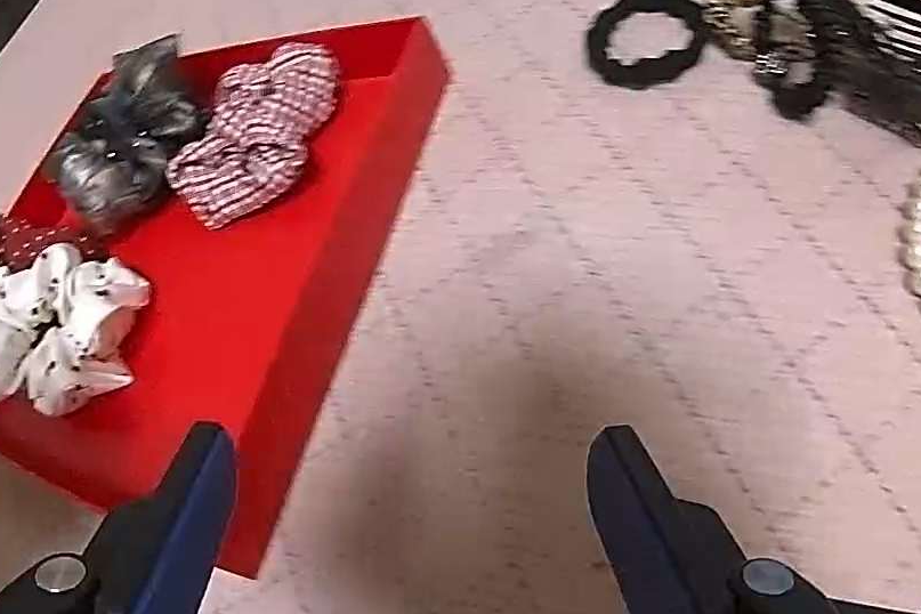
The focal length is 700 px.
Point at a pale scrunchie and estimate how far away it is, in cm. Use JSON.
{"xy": [248, 158], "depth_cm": 29.9}
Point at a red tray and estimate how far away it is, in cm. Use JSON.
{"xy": [241, 332], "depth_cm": 27.6}
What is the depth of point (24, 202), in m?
0.362
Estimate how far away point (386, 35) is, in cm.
30.9
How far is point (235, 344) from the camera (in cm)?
27.4
